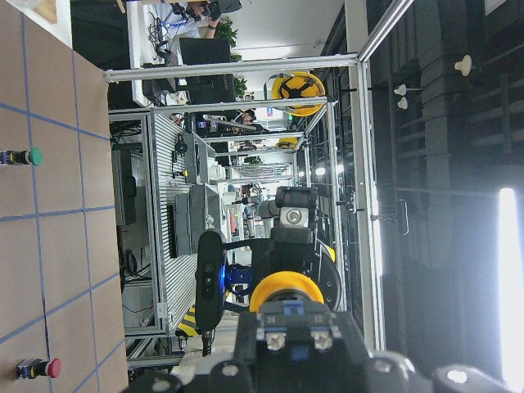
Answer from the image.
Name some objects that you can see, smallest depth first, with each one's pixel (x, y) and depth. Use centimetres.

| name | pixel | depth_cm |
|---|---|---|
| green push button | [35, 156] | 79.3 |
| red push button | [54, 367] | 79.5 |

